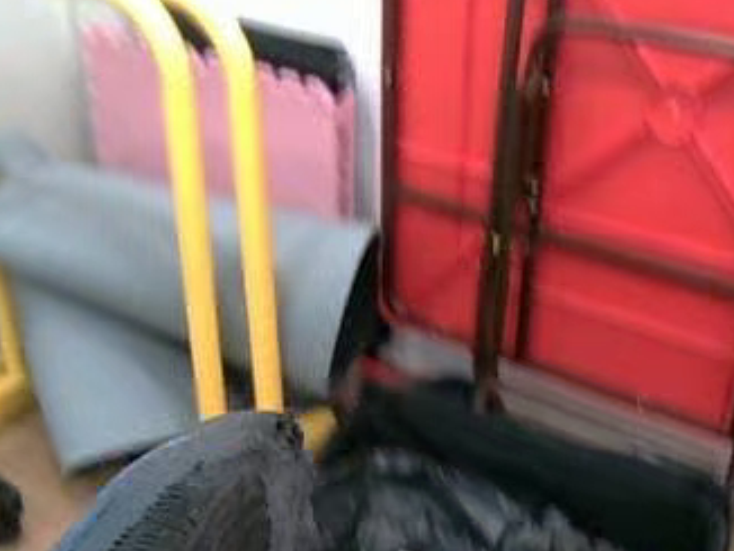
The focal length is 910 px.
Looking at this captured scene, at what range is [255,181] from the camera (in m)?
1.201

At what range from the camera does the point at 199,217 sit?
1.226 m

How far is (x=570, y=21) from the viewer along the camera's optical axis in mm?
1106

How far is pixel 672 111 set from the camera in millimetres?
1085

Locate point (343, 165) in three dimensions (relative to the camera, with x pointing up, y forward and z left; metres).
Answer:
(0.168, 1.448, 0.032)

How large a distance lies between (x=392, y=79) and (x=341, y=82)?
13.6cm

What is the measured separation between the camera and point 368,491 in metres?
1.069

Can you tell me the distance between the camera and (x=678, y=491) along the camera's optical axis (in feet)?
3.143

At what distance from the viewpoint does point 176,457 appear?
86 mm

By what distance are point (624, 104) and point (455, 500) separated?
526mm

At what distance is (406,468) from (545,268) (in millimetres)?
367

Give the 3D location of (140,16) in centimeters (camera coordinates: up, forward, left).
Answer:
(29.9, 113.2, 25.8)

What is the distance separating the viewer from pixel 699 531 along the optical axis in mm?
951

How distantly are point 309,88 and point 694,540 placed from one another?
847 mm

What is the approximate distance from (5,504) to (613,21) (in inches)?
40.23

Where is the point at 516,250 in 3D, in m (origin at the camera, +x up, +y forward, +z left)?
(0.034, 1.269, -0.210)

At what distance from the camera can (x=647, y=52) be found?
1079 mm
